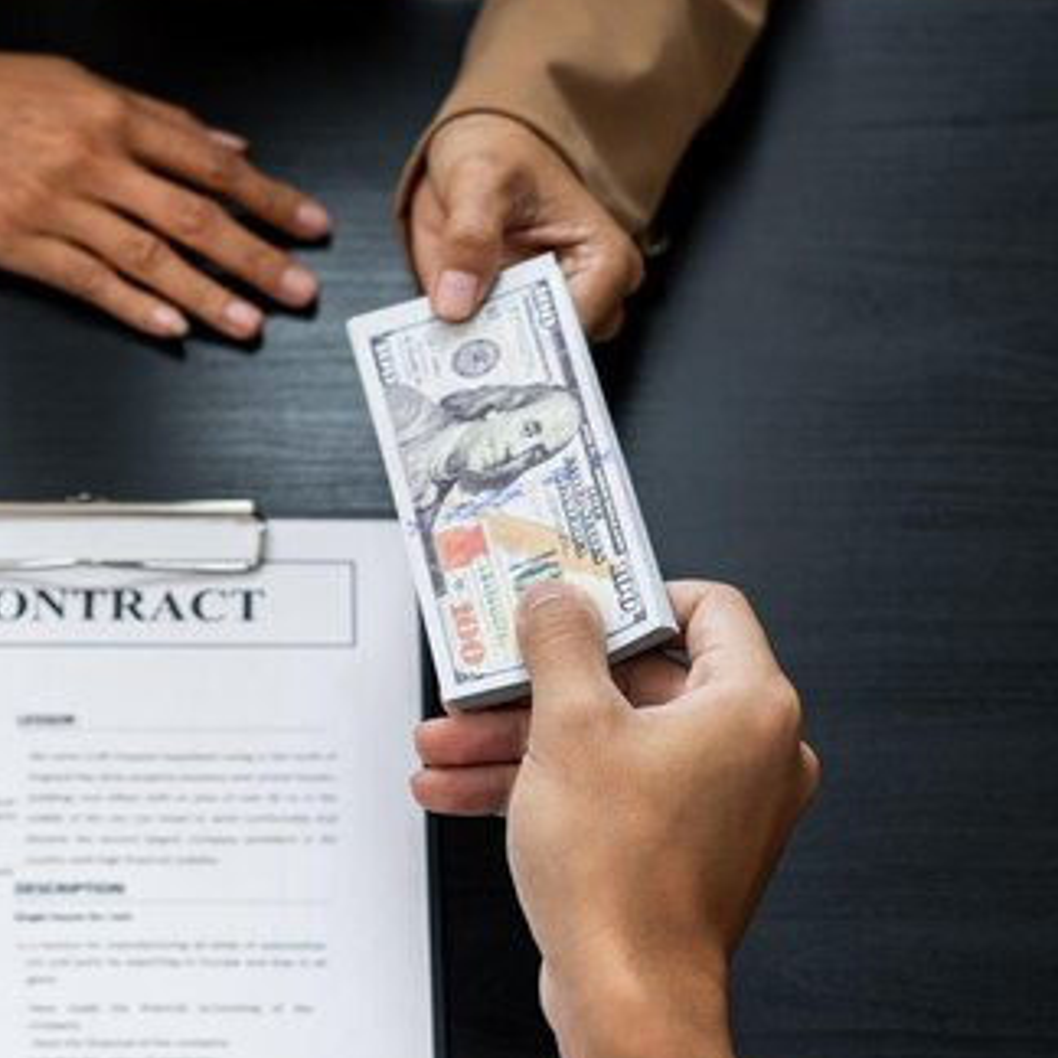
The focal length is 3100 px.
Q: Looking at the picture, what's the actual width of the hundred dollar bill @ (x=504, y=475)?
A: 2.6 inches
Q: How far off is the hundred dollar bill @ (x=504, y=475) from whoever took this picture?
A: 36.8 inches
Q: Distance of the metal clip on clipboard @ (x=93, y=520) from the lens?
A: 38.8 inches
